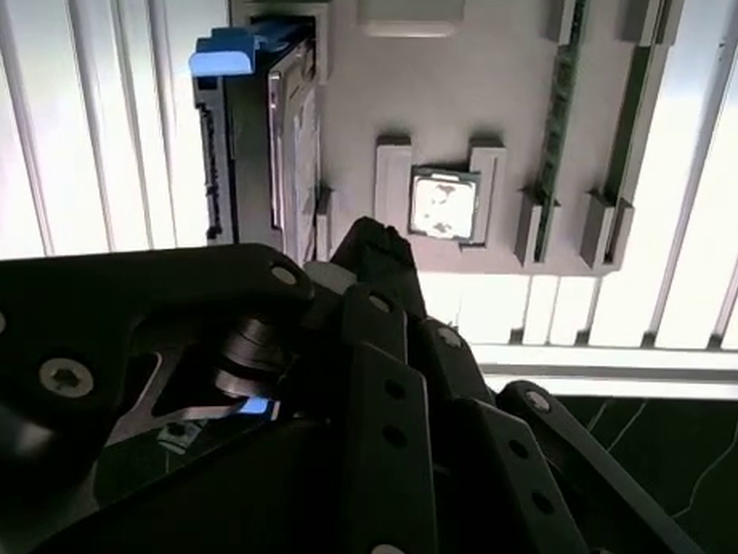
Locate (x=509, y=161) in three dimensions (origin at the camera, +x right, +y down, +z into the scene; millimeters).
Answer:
(72, -60, 338)

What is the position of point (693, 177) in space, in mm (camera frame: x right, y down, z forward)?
(173, -53, 351)

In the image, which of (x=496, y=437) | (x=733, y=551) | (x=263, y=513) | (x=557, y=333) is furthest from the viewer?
(x=733, y=551)

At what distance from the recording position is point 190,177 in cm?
34.8

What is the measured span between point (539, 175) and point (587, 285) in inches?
3.20

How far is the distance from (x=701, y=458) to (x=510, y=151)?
1.413 metres

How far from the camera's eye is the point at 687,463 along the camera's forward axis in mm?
1483

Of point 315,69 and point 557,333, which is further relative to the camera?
point 557,333

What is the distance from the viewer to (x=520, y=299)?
0.383m

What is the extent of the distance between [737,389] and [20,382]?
43.8 cm

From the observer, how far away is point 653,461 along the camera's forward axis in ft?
4.871

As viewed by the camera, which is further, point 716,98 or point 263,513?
point 716,98

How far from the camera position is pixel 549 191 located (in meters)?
0.322

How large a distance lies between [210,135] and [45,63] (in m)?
0.195

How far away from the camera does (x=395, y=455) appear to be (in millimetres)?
84

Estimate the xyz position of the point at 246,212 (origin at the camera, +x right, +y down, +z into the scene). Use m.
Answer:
(-0.038, -0.019, 0.193)

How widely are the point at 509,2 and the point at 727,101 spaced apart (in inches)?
4.93

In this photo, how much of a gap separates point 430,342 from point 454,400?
19mm

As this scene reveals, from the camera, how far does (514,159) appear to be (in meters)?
0.337

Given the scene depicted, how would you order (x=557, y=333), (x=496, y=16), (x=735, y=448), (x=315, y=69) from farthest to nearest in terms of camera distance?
(x=735, y=448)
(x=557, y=333)
(x=496, y=16)
(x=315, y=69)

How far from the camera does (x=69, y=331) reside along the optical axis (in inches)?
3.12

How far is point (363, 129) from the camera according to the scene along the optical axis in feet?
1.081
